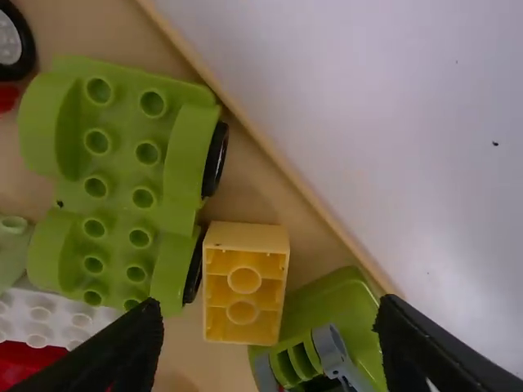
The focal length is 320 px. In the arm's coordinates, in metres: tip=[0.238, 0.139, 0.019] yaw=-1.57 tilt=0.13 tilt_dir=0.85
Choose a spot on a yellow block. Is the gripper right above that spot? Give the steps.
Yellow block: pixel (244, 281)
Spot straight below the gripper: (276, 263)
Gap right in the picture ~ -0.013 m
Gap up in the picture ~ -0.009 m
Picture right, in the arm's axes = (cos(yaw), sin(yaw)) = (cos(-1.57), sin(-1.57)) = (0.001, -1.000)
Picture up, in the arm's axes = (-sin(yaw), cos(yaw)) = (1.000, 0.001)
Move = gap right * picture right + gap up * picture up = -0.013 * (0.001, -1.000) + (-0.009) * (1.000, 0.001) = (-0.009, 0.013) m
Target = tip + move = (0.238, 0.139) + (-0.009, 0.013) = (0.229, 0.152) m
Length of the move = sqrt((-0.009)**2 + 0.013**2) = 0.016 m
Lined up (within 0.02 m)? 0.016 < 0.02, so yes
